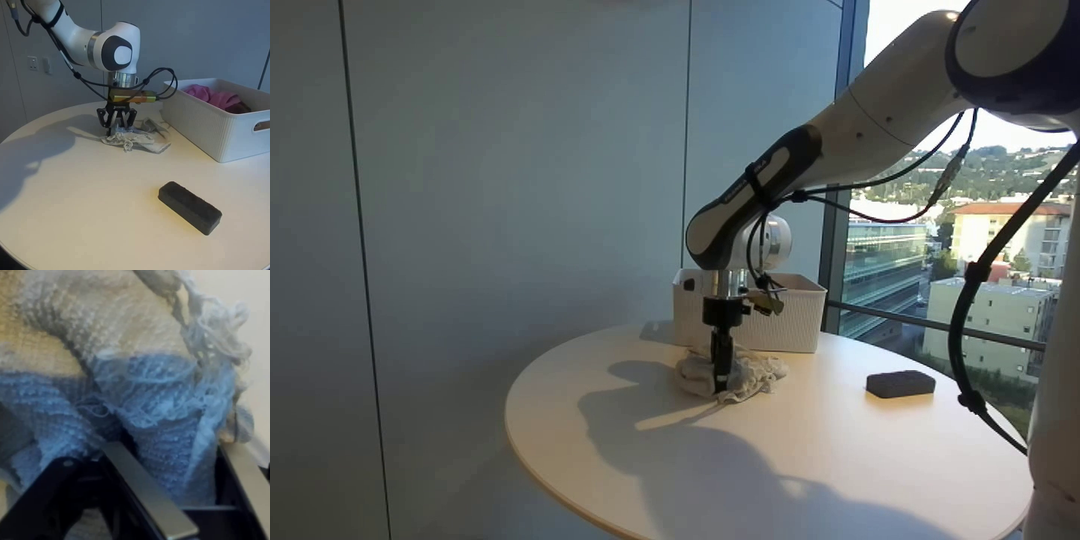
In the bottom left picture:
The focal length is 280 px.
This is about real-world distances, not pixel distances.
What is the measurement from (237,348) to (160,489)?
0.062 metres

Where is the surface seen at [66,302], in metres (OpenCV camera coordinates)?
(-0.028, -0.042, 0.111)

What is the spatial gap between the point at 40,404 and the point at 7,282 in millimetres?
55

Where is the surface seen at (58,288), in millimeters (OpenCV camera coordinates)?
(-31, -47, 110)

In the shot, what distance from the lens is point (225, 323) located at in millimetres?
112

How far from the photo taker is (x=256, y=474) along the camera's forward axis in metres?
0.110

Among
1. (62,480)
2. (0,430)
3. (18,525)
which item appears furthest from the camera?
(0,430)

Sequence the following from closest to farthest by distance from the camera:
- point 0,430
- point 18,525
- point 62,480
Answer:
1. point 18,525
2. point 62,480
3. point 0,430

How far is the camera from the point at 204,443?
11.2 cm

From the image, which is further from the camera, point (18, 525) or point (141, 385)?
point (141, 385)

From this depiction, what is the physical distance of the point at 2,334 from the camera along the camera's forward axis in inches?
4.59

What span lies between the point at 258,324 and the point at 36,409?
130mm

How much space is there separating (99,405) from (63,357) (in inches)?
1.04

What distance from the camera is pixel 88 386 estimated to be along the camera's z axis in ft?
0.393

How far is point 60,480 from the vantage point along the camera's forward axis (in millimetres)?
101

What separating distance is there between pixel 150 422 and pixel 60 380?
0.042 meters

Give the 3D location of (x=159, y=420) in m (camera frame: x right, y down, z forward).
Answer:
(0.010, 0.006, 0.113)

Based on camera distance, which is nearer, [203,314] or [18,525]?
[18,525]

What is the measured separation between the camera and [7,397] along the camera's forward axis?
11.2 centimetres

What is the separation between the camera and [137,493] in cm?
9.1

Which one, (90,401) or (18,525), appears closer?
(18,525)

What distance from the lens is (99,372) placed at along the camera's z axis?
0.113 meters

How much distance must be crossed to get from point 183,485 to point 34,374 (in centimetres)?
7.7
